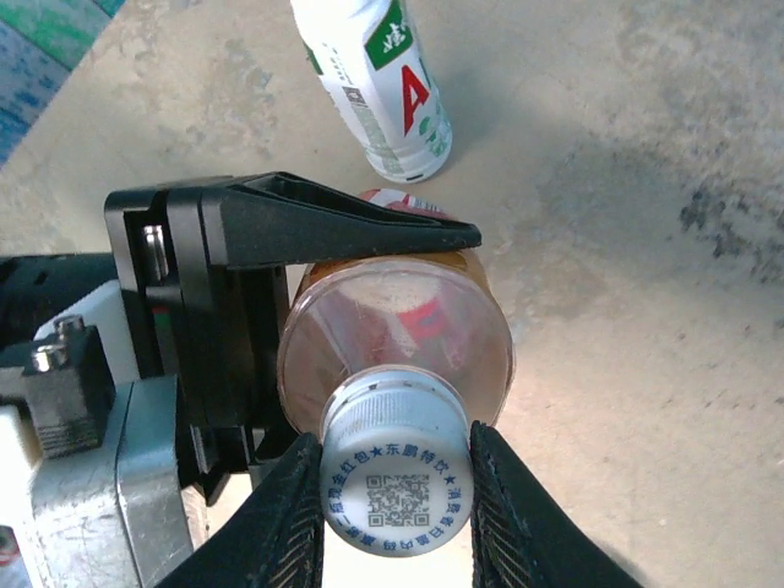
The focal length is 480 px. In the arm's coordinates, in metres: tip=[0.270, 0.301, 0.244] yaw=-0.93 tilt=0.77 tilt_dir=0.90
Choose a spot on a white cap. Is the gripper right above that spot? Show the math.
White cap: at (396, 462)
Where the gripper would land: (399, 454)
Error right in the image ≈ 0.002 m
Error up in the image ≈ 0.000 m
Image right, in the arm's axes = (cos(yaw), sin(yaw)) = (cos(-0.93), sin(-0.93)) = (0.598, -0.802)
Image up, in the arm's axes = (-sin(yaw), cos(yaw)) = (0.802, 0.598)
Move = error right * image right + error up * image up = 0.002 * (0.598, -0.802) + 0.000 * (0.802, 0.598) = (0.001, -0.002) m
Target = tip + move = (0.270, 0.301) + (0.001, -0.002) = (0.271, 0.299) m
Length of the move = sqrt(0.001^2 + (-0.002)^2) = 0.002 m
Lined up (within 0.02 m)? 0.002 < 0.02, so yes
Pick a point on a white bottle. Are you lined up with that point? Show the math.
White bottle: at (360, 42)
Where the gripper would land: (399, 454)
Error right in the image ≈ -0.041 m
Error up in the image ≈ 0.185 m
Image right, in the arm's axes = (cos(yaw), sin(yaw)) = (cos(-0.93), sin(-0.93)) = (0.598, -0.802)
Image up, in the arm's axes = (-sin(yaw), cos(yaw)) = (0.802, 0.598)
Move = error right * image right + error up * image up = -0.041 * (0.598, -0.802) + 0.185 * (0.802, 0.598) = (0.124, 0.144) m
Target = tip + move = (0.270, 0.301) + (0.124, 0.144) = (0.394, 0.445) m
Length of the move = sqrt(0.124^2 + 0.144^2) = 0.190 m
Lined up (within 0.02 m)? 0.190 >= 0.02, so no
